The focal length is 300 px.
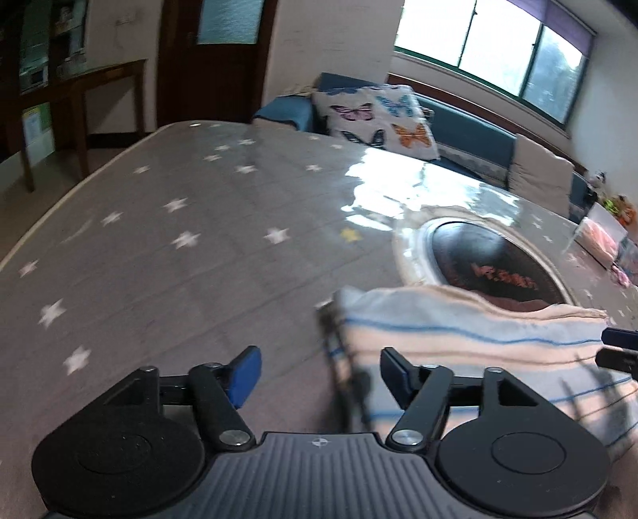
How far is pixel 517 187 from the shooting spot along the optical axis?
65.69 inches

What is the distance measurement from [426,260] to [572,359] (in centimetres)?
21.1

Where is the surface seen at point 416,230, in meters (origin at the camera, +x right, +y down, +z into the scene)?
(0.115, -0.063, 0.351)

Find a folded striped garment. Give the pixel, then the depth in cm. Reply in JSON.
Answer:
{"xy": [471, 339], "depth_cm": 21.7}

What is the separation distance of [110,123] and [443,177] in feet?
8.596

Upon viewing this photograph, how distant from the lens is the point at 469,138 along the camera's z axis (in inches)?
64.34

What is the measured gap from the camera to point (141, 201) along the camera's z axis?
0.296m

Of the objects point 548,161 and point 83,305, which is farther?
point 548,161

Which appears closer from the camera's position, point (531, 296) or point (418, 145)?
point (531, 296)

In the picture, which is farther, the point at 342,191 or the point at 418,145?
the point at 418,145

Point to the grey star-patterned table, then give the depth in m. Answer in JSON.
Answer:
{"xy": [199, 256], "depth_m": 0.251}

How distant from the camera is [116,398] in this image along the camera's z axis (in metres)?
0.069

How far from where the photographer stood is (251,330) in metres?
0.207

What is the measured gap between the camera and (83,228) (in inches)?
9.64

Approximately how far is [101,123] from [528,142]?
332.0 cm

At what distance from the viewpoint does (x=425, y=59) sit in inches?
75.57

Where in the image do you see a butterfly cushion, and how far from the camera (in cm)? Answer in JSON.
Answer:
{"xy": [379, 120], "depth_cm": 136.1}

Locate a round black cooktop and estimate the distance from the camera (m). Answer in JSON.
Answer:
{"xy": [495, 268], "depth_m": 0.333}

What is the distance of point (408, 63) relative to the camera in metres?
1.876

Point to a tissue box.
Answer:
(602, 240)

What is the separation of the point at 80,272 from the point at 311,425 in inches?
9.32

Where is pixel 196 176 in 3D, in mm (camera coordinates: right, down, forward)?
(-167, -141, 354)
